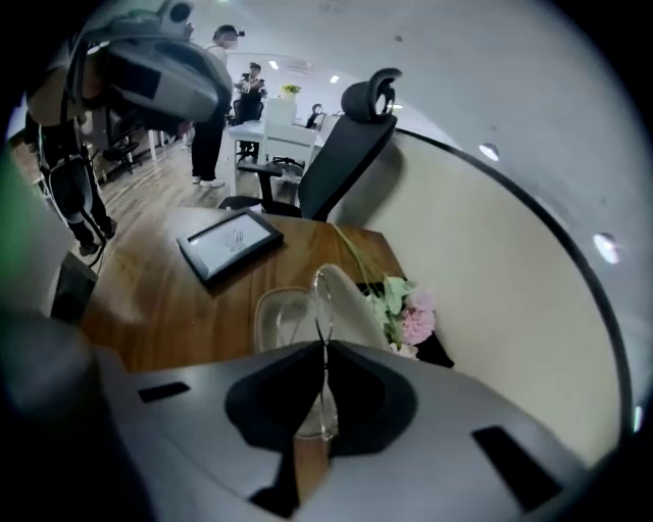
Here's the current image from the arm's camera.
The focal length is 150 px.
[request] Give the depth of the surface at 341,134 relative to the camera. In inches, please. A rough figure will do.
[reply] 19 in
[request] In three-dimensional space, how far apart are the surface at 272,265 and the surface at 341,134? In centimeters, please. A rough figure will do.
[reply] 57 cm
